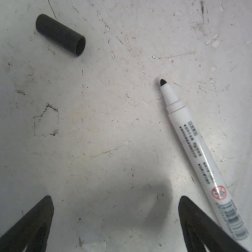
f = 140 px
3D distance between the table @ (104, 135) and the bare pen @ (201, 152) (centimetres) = 7
